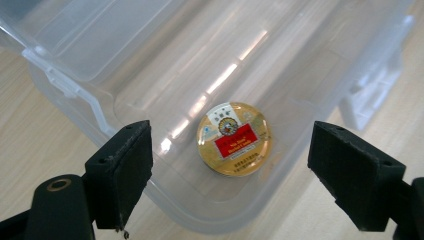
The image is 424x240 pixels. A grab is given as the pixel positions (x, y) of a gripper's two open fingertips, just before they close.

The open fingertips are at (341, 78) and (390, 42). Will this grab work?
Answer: No

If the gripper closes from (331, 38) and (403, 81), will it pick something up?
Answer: Yes

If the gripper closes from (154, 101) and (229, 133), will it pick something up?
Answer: No

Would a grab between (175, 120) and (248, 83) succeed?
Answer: No

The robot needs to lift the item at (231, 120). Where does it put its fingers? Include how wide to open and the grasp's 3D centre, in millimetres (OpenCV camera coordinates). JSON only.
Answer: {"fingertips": [[193, 125], [275, 159]], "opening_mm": 88, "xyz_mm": [21, 22, 219]}

